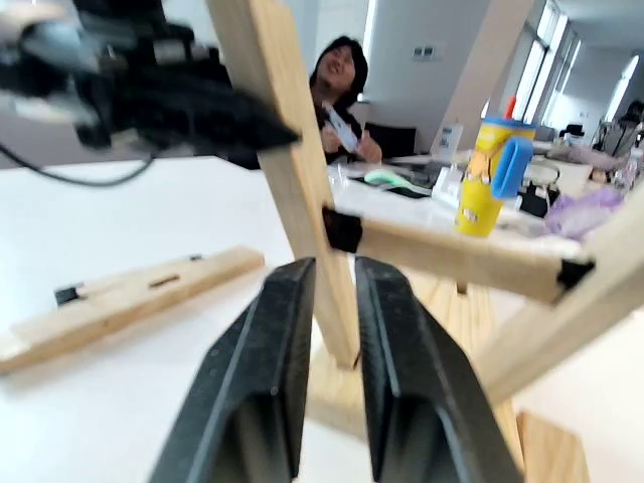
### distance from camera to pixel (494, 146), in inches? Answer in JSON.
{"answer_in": 19.3}

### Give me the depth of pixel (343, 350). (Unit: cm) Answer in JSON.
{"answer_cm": 19.9}

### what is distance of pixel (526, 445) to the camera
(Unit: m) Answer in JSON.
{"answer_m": 0.179}

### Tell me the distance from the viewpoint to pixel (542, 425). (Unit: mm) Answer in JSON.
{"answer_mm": 195}

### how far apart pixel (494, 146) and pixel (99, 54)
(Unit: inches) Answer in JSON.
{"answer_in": 20.4}

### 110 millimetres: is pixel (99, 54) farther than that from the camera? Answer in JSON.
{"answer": true}

